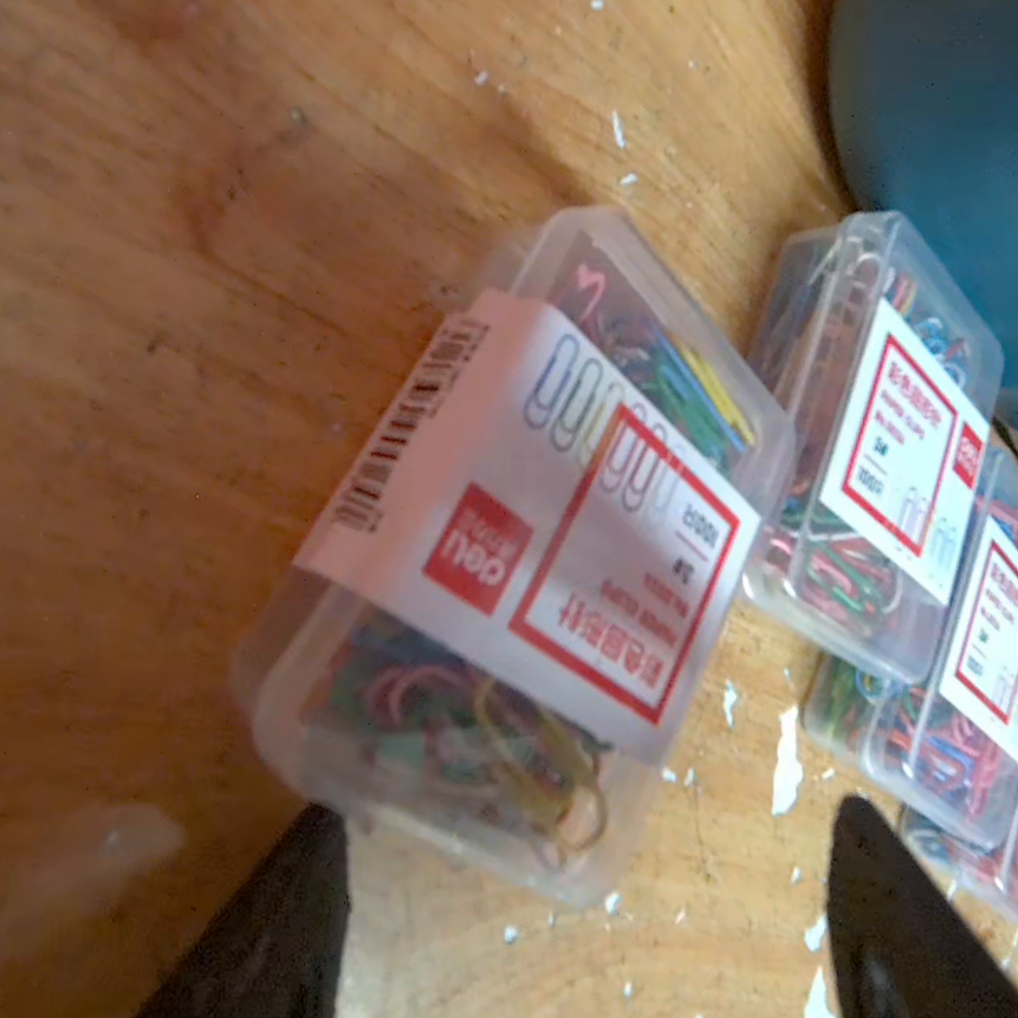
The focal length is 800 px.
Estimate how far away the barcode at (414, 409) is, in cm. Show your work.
Actual span ≈ 2.7 cm
Opposite edges: (348, 527), (466, 317)
Span in pixels = √((466 - 348)² + (527 - 317)²) = 241 px
Depth = focal length × actual span / span in pixels = 800 × 2.7 / 241 = 9.0 cm
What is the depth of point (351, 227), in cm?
9.9
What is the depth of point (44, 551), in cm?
7.9
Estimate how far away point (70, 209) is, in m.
0.08
